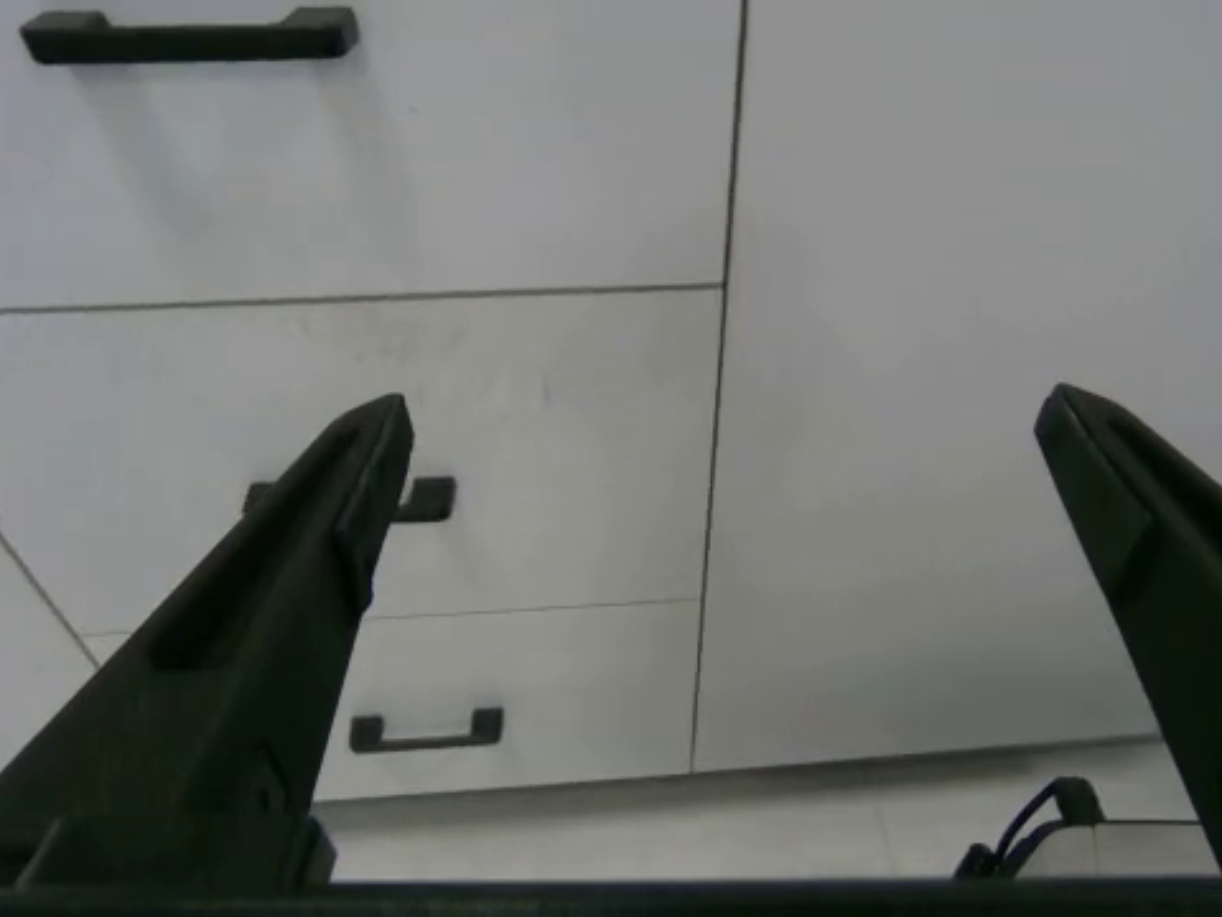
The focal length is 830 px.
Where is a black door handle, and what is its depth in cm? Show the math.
Location: (230, 47)
Endpoints: (24, 38), (357, 35)
Span in pixels = √((357 - 24)² + (38 - 35)²) = 333 px
Actual span ≈ 10.3 cm
Distance = focal length × actual span / span in pixels = 830 × 10.3 / 333 = 25.7 cm
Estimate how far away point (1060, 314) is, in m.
0.391
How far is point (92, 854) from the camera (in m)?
0.062
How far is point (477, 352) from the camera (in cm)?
37.3
